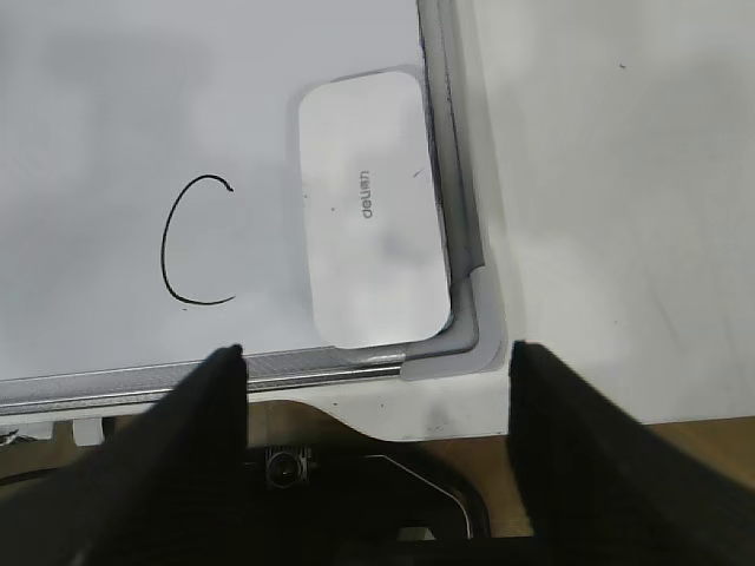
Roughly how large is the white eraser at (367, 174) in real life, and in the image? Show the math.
True size ≈ 12.8 cm
Opposite edges: (357, 78), (386, 343)
Size in pixels = √((386 − 357)² + (343 − 78)²) = 267 px
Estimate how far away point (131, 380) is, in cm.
29.2
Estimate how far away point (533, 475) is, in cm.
10.7
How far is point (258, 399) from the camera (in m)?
0.278
